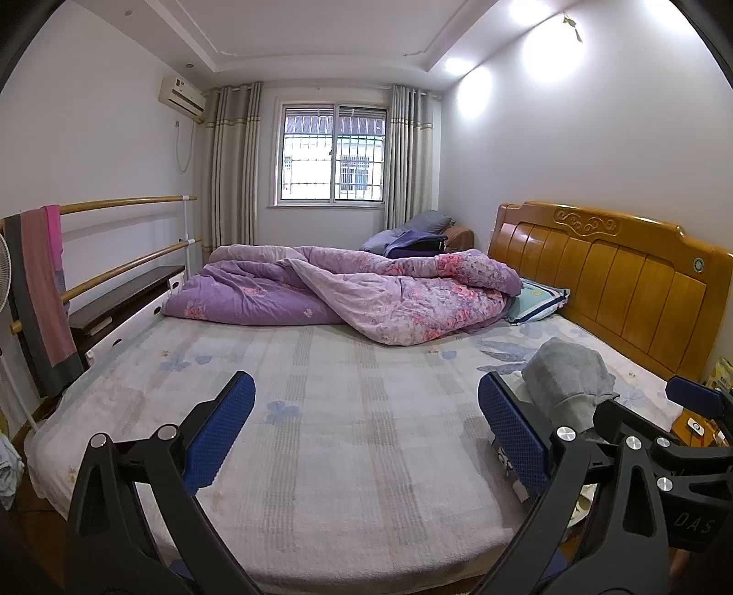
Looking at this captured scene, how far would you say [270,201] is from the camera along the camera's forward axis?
3.289 m

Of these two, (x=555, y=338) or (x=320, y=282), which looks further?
(x=320, y=282)

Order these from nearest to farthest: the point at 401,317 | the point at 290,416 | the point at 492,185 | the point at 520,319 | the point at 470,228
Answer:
the point at 290,416 < the point at 401,317 < the point at 520,319 < the point at 492,185 < the point at 470,228

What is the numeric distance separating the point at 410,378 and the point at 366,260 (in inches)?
32.60

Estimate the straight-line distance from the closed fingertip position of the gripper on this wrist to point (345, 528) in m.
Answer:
0.431

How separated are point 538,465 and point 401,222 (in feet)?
11.693

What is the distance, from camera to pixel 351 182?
3.492 m

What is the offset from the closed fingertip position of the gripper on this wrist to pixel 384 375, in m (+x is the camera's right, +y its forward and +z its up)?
(0.058, 0.694, -0.207)

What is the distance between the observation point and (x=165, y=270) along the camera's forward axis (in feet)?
7.106

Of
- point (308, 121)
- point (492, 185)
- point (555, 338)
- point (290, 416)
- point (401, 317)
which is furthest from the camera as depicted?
point (308, 121)

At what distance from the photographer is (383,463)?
50.8 cm

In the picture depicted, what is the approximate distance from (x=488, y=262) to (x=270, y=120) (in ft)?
10.682

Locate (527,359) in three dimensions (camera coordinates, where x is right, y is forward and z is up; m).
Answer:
(0.598, 0.892, -0.236)

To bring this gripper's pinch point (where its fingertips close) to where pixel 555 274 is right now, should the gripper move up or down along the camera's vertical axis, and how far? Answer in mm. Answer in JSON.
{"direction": "up", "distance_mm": 153}

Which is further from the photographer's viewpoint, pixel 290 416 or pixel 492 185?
pixel 492 185

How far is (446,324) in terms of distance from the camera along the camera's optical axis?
1.036 meters

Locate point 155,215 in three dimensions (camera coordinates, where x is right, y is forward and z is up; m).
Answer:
(-2.136, 2.196, 0.813)

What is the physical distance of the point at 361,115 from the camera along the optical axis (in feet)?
10.476

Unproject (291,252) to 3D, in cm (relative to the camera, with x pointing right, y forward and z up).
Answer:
(-43.5, 160.5, 25.1)

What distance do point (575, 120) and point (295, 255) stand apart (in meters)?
1.948

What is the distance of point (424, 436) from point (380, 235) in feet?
8.725

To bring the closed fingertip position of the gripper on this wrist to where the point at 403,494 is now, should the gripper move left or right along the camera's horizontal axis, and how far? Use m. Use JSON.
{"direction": "right", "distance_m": 0.073}

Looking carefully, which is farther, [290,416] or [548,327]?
[548,327]

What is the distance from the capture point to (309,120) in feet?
10.324

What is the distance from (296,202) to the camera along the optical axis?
134.79 inches

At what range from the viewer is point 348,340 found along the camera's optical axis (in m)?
1.028

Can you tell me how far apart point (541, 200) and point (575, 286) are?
29.58 inches
